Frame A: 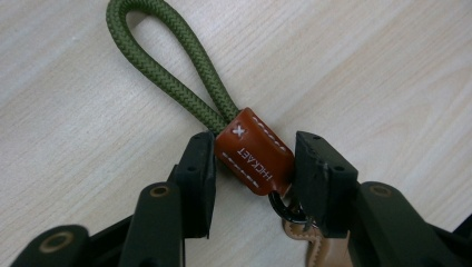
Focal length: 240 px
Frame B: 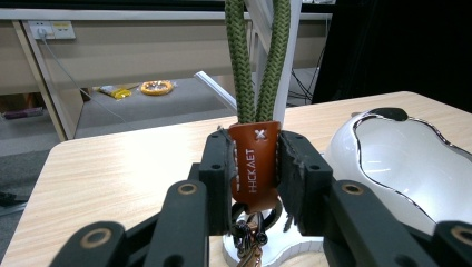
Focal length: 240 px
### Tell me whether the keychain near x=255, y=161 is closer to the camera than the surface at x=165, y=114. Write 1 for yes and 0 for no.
1

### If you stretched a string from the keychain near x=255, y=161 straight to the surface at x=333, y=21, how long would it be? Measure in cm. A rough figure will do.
143

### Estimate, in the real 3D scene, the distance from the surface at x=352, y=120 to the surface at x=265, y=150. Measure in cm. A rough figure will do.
16

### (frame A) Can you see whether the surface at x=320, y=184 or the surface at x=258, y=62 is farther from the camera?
surface at x=258, y=62

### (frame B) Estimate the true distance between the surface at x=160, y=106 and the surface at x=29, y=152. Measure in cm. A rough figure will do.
85

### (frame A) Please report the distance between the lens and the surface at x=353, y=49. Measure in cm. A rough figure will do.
12

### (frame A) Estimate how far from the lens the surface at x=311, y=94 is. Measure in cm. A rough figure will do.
12

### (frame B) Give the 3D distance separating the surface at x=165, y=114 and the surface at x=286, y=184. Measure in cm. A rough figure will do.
178

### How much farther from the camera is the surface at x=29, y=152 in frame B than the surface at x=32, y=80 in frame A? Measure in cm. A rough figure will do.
124

